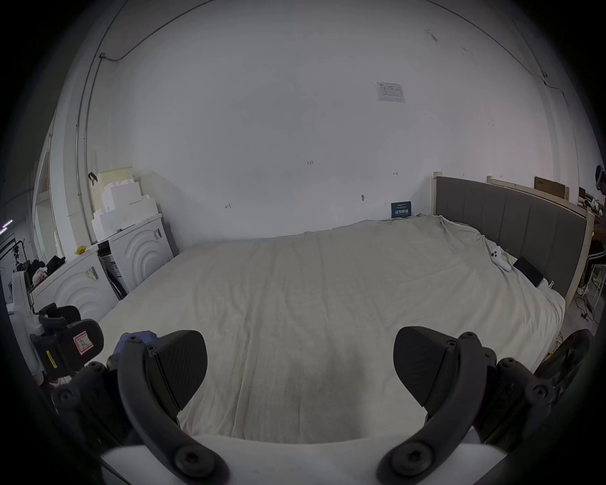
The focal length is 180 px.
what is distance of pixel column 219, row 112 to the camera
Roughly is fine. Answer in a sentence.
The z-distance from the camera to pixel column 219, row 112 is 99cm.
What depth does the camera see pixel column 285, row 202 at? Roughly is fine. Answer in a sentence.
From the lens, pixel column 285, row 202 is about 124cm away.
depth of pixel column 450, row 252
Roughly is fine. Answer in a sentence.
The distance from the camera to pixel column 450, row 252 is 63cm.
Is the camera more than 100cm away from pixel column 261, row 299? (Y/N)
N
